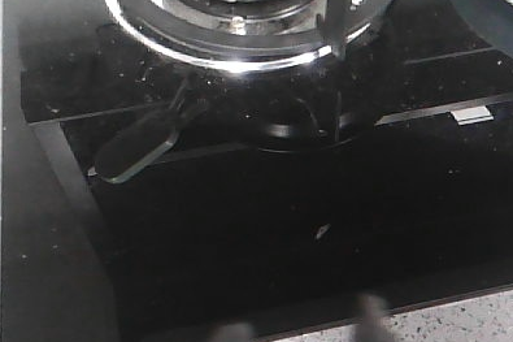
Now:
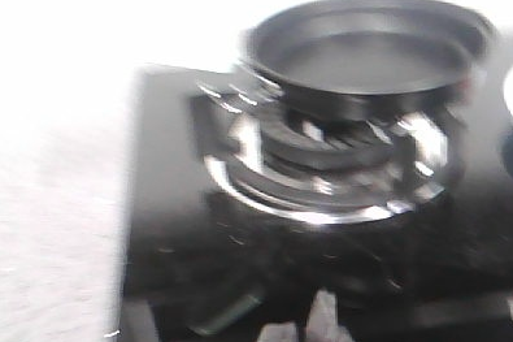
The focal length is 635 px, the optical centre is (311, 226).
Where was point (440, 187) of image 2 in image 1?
[371, 20]
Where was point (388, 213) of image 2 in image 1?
[314, 58]
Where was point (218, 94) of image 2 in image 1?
out of view
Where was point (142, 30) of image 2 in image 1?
out of view
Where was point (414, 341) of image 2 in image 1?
[339, 215]
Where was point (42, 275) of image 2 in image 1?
out of view
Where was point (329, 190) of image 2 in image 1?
[243, 28]
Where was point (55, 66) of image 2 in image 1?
out of view
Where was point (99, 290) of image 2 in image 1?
out of view
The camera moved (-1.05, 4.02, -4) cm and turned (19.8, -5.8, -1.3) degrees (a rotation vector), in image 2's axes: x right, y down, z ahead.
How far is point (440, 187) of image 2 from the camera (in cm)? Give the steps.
In image 1: (371, 20)
Lens distortion: small
With the camera's turn undone = (371, 20) rotated by (-19.8, 5.8, 1.3) degrees = (435, 247)
Parallax in y = 247 − 187 = 60 px
Pixels from centre = 247 − 226 = 21 px
Depth = (focal length × move down − pixels from centre × move ahead) ÷ parallax = (635 × 4.02 − 21 × (-4)) ÷ 60 = (2552.7 − (-84)) ÷ 60 = 2636.7 ÷ 60 = 43.9 cm
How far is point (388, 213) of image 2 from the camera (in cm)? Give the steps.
In image 1: (314, 58)
Lens distortion: small
With the camera's turn undone = (314, 58) rotated by (-19.8, 5.8, 1.3) degrees = (379, 282)
Parallax in y = 282 − 213 = 69 px
Pixels from centre = 282 − 226 = 56 px
Depth = (focal length × move down − pixels from centre × move ahead) ÷ parallax = (635 × 4.02 − 56 × (-4)) ÷ 69 = (2552.7 − (-224)) ÷ 69 = 2776.7 ÷ 69 = 40.2 cm
